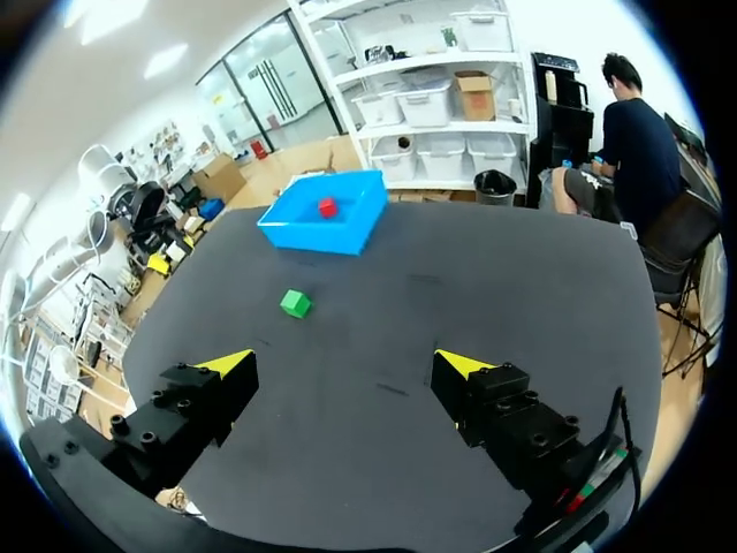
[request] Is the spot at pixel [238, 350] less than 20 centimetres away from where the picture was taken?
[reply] no
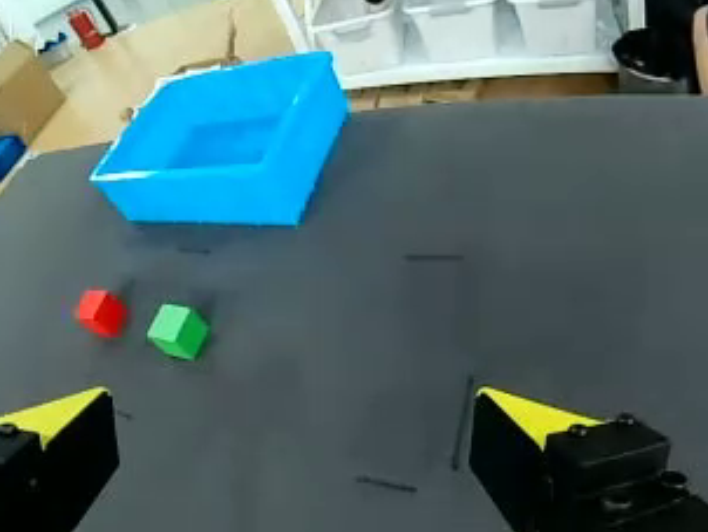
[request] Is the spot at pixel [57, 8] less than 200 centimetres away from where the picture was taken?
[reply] no
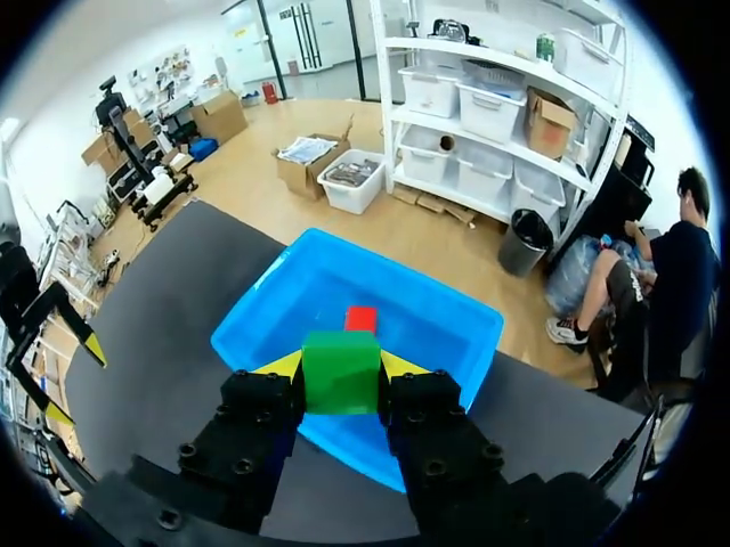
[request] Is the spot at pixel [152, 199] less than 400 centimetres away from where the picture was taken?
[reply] yes
